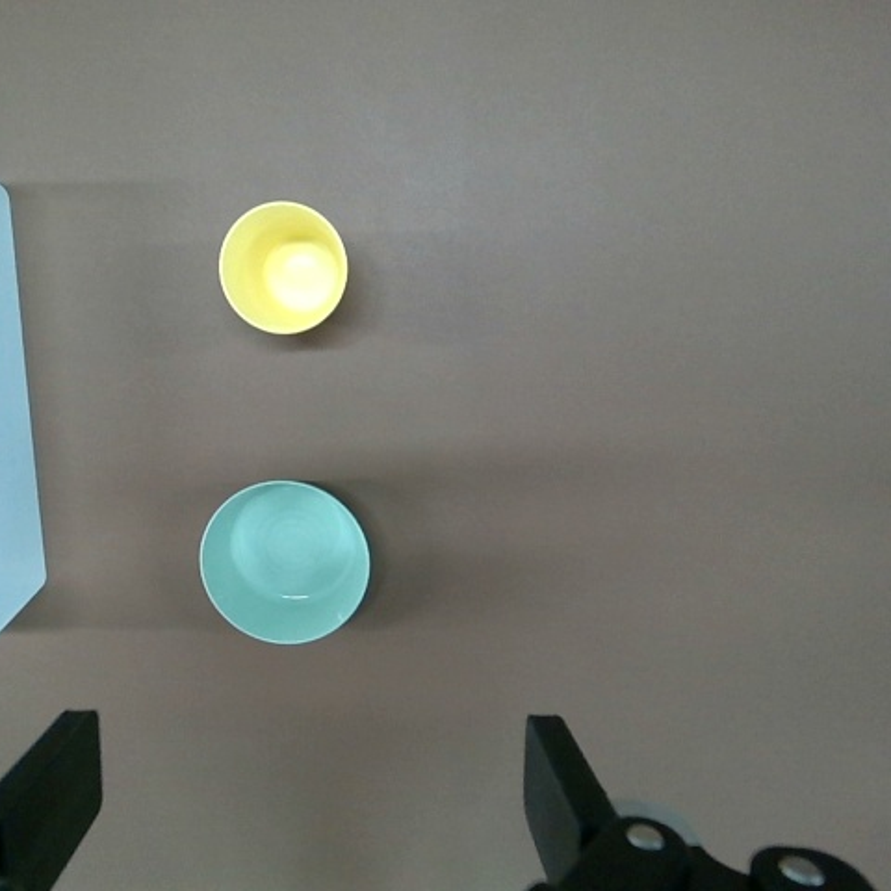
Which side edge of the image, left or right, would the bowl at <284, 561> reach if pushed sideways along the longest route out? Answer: right
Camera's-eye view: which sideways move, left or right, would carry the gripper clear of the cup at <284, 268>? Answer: right
